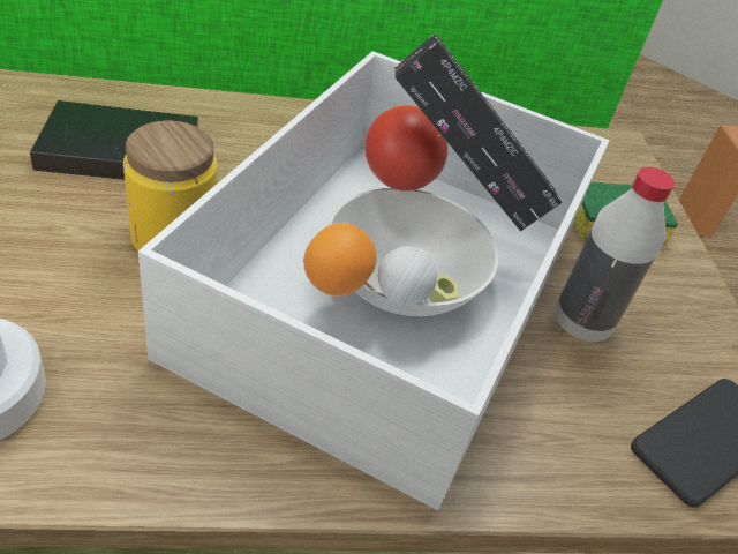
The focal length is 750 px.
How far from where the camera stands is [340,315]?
669 mm

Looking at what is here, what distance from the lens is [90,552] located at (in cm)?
128.3

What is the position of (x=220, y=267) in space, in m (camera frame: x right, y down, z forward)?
(-0.129, -0.009, 0.647)

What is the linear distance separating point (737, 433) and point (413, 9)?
0.64 m

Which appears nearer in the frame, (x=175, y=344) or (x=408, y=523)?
(x=408, y=523)

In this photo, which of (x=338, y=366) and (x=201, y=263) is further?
(x=201, y=263)

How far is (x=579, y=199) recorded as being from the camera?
0.65 meters

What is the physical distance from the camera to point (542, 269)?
57.4 cm

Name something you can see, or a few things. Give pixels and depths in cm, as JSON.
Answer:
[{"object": "nut", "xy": [446, 287], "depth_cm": 67.5}, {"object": "jar", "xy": [165, 176], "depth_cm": 61.6}, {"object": "box", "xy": [476, 132], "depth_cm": 64.5}, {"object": "bottle", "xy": [616, 257], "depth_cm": 62.7}]

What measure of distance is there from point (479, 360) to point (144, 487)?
29.5 centimetres

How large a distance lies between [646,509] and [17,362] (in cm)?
48.5

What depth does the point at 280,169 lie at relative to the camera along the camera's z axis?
0.68 meters

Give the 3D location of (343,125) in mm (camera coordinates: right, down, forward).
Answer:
(-27, -158, 779)

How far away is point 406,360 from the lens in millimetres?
642

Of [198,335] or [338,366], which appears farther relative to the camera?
[198,335]

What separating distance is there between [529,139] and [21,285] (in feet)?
1.64

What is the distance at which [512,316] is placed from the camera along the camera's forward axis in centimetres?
70.0

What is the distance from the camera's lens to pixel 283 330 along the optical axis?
1.651 feet
